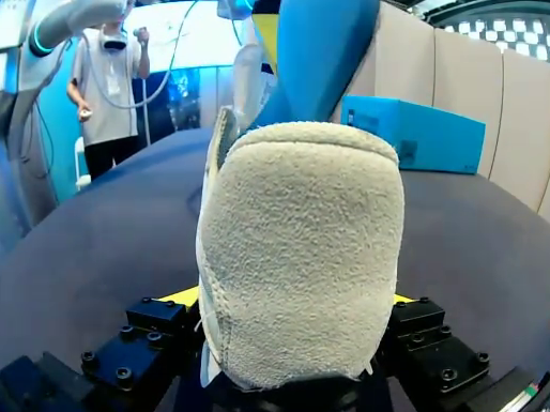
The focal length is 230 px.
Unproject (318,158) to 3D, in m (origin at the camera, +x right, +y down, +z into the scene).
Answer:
(0.010, -0.011, 0.053)

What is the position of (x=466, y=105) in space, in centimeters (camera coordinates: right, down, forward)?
(185.4, -99.6, 144.5)

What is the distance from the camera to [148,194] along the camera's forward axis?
31.2cm

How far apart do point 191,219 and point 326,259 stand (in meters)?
0.222

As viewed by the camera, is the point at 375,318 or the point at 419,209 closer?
the point at 375,318

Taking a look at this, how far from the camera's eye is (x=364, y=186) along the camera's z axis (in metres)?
0.052

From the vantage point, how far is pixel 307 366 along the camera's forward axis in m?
0.050

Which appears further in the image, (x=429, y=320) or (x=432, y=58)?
(x=432, y=58)

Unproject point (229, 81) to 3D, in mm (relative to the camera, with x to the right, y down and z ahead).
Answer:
(-414, -1096, 1756)

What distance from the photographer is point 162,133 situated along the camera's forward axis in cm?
187.4

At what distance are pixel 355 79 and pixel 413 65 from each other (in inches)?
25.04

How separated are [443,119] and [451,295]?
15.75 inches

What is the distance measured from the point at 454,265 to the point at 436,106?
7.708ft

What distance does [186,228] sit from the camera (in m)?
0.230

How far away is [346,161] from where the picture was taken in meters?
0.053

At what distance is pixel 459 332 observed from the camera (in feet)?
0.327

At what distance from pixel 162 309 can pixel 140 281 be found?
11.1 centimetres

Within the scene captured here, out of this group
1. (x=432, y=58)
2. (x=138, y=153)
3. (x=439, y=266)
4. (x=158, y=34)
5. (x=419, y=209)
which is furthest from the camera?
(x=432, y=58)

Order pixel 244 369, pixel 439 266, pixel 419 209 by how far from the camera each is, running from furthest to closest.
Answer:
pixel 419 209 > pixel 439 266 > pixel 244 369

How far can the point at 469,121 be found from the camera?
349 mm

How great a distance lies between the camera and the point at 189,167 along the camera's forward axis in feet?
1.371

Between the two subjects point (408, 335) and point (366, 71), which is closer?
point (408, 335)

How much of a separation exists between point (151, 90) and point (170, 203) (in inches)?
69.08
